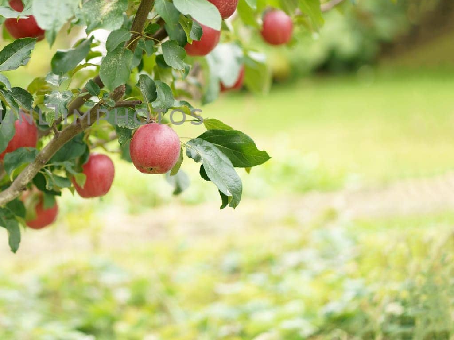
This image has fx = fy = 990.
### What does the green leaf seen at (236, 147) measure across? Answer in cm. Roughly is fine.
4 cm

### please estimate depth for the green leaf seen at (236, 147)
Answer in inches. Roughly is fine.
52 in

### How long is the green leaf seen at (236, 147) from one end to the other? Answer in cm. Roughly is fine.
9 cm

